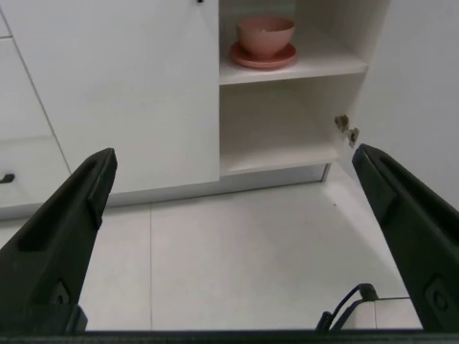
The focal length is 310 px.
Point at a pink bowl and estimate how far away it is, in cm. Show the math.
Position in the image: (261, 39)
Endpoints: (238, 37), (291, 37)
Size in the image = 291 - 238 = 53 px
True size ≈ 12.4 cm
Distance from the camera = focal length · true size / size in the image = 310 · 12.4 / 53 = 72.5 cm
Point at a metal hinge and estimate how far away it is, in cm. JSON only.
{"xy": [342, 120], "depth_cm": 87.2}
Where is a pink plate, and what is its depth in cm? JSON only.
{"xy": [285, 56], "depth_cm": 74.9}
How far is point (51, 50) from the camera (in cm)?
59.1
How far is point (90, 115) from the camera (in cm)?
68.7
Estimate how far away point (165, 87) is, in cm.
68.1
